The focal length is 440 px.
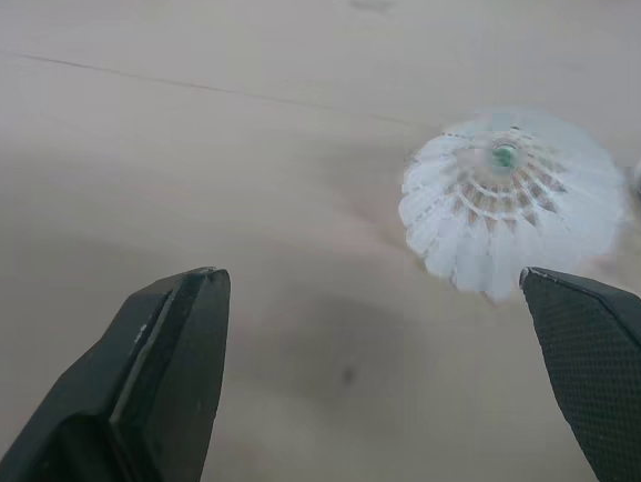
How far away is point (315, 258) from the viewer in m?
0.144

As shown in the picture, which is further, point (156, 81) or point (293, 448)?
point (156, 81)

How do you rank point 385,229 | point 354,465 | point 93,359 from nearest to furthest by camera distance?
1. point 93,359
2. point 354,465
3. point 385,229

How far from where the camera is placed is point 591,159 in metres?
0.195

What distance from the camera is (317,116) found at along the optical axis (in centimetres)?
19.7

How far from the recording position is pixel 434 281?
0.472ft

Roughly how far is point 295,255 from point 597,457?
96 millimetres

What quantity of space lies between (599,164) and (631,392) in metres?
0.162

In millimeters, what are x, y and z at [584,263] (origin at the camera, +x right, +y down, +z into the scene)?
(98, 8, 157)

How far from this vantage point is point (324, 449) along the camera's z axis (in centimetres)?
9.4

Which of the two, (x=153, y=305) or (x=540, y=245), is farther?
(x=540, y=245)

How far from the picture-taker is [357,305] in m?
0.132

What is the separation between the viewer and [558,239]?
16.3 centimetres

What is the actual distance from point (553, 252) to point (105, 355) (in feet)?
0.502

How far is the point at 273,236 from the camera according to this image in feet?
0.485

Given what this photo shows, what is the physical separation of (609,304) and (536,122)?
0.159m

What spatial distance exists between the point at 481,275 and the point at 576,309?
7.0 cm

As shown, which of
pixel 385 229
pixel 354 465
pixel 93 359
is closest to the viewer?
pixel 93 359

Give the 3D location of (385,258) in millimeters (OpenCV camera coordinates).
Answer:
(22, 6, 148)

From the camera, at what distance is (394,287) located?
14.0 cm

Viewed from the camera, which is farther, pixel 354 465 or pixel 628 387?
pixel 354 465

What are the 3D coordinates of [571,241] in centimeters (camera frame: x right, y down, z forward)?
(9.7, 0.0, 16.3)

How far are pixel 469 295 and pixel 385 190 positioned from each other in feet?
0.176
